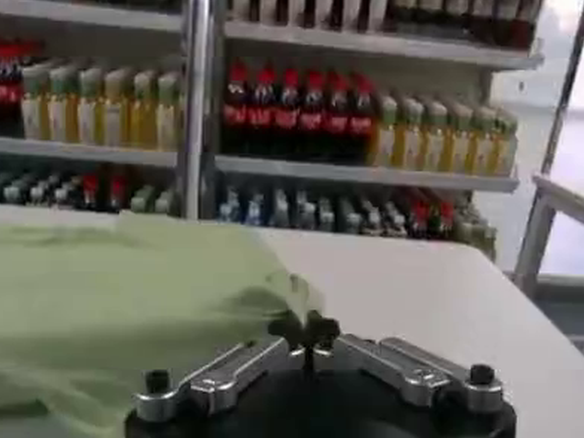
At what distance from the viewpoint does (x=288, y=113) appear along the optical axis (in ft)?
4.560

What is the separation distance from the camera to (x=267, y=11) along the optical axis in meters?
1.333

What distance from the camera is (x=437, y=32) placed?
1401 mm

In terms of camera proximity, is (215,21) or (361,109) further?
(361,109)

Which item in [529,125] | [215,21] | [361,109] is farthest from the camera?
[529,125]

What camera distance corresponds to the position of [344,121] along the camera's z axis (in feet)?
4.595

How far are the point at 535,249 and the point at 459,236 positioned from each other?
222 mm

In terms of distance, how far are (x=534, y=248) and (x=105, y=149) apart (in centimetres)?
120.4

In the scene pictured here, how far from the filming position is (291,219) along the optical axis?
1.496 metres

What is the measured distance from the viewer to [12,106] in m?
1.343

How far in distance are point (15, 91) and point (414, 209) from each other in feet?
3.880

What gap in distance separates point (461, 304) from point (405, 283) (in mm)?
68

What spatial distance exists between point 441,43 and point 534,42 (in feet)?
0.949

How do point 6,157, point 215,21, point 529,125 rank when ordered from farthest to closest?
point 529,125, point 6,157, point 215,21

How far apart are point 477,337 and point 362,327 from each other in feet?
0.381

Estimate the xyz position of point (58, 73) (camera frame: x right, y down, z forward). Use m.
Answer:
(-0.630, -0.391, 1.329)

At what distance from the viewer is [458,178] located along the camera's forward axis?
143.7cm

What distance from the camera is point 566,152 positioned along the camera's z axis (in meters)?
2.078

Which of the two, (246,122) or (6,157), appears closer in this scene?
(246,122)

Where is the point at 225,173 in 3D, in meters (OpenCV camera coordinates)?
(-0.213, -0.145, 1.594)

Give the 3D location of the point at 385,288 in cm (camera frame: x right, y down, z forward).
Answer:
(10.8, 8.1, 57.5)

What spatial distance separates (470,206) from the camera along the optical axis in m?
1.654
